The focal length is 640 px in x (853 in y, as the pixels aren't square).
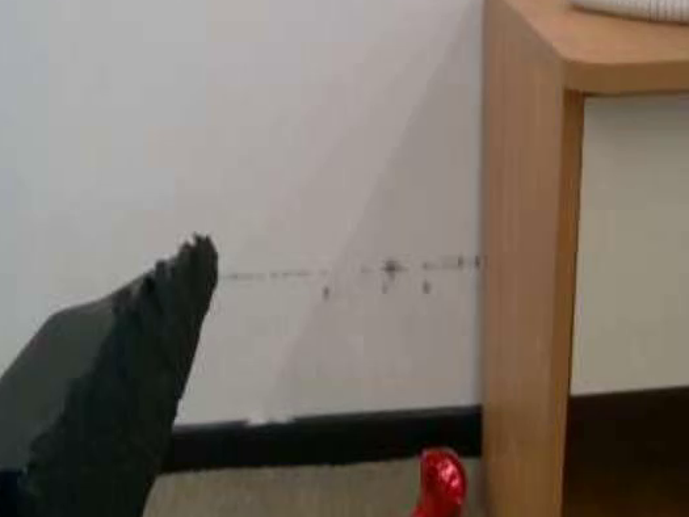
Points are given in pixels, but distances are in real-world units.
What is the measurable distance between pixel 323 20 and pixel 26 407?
2.019 feet

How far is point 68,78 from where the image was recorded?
0.703m

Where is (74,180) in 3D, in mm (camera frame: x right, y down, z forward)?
(-289, -63, 738)

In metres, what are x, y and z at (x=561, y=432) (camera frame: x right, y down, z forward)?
(0.152, 0.092, 0.431)

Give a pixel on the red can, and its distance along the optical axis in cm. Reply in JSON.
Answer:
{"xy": [431, 516], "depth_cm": 71.5}

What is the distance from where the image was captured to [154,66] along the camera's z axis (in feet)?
2.275

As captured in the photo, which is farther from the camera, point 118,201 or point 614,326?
point 118,201

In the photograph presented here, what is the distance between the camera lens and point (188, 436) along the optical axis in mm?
828

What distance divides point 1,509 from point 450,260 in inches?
27.02

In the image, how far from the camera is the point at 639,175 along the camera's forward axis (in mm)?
360

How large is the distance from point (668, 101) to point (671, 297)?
0.099 m

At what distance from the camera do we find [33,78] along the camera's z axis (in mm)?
706

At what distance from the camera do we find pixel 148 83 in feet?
2.295

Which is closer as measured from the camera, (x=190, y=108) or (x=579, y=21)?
(x=579, y=21)

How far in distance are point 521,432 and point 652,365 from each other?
149 mm

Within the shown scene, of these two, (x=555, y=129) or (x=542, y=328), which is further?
(x=542, y=328)

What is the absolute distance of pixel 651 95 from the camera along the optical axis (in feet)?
1.120

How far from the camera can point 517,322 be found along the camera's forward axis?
0.531m
